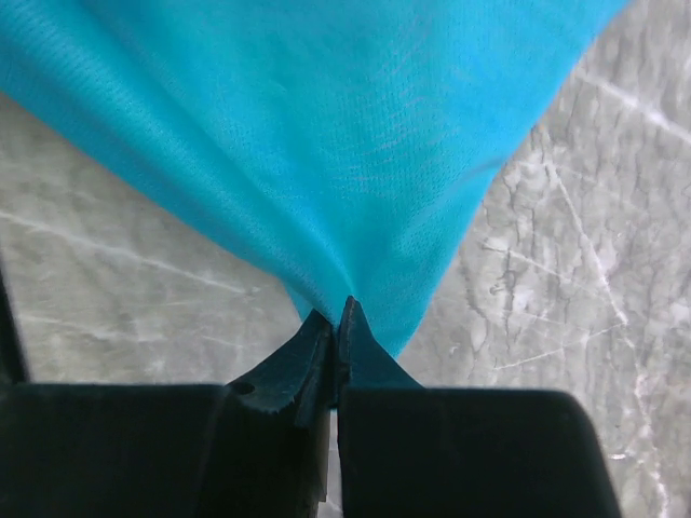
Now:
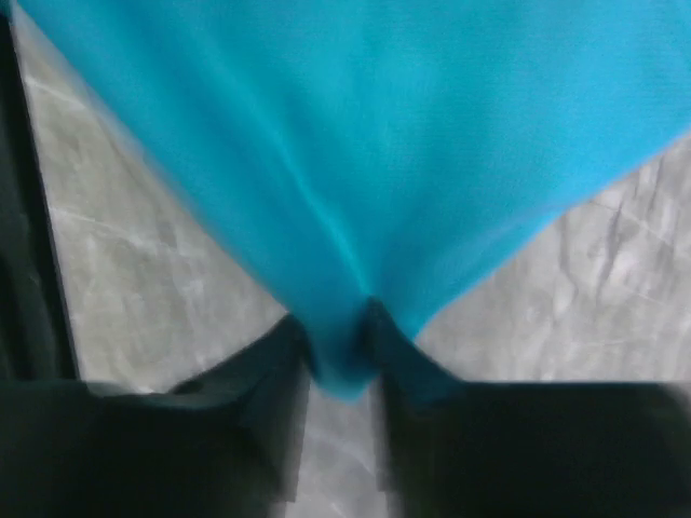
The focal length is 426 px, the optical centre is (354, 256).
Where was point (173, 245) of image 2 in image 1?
[132, 333]
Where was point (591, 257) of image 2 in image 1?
[493, 292]
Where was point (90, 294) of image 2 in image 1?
hidden
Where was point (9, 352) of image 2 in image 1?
moved
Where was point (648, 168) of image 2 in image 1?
[524, 217]
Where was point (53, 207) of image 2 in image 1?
[21, 315]
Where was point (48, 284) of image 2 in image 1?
[19, 384]
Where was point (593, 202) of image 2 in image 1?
[486, 248]
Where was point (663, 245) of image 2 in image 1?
[550, 275]
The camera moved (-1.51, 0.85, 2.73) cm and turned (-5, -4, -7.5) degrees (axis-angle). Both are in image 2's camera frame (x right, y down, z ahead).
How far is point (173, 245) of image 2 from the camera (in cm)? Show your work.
Same point in image 1: (132, 333)
Lens distortion: small
With the camera's turn undone = (132, 333) rotated by (5, 4, 7.5) degrees = (165, 267)
Shift in y = 267 - 245 = 22 px
Pixels from centre = 267 - 256 = 11 px
Depth = (focal length × move down - pixels from centre × move ahead) / shift = (426 × 0.85 - 11 × 2.73) / 22 = (362.1 - 30.03) / 22 = 332.07 / 22 = 15.1 cm
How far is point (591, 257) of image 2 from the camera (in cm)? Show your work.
Same point in image 1: (493, 292)
Lens distortion: small
With the camera's turn undone = (493, 292) rotated by (5, 4, 7.5) degrees = (522, 275)
Shift in x = 522 - 591 = -69 px
Pixels from centre = 522 - 354 = 168 px
Depth = (focal length × move right - pixels from centre × move ahead) / shift = (426 × (-1.51) - 168 × 2.73) / (-69) = (-643.26 - 458.64) / (-69) = -1101.9 / (-69) = 16.0 cm
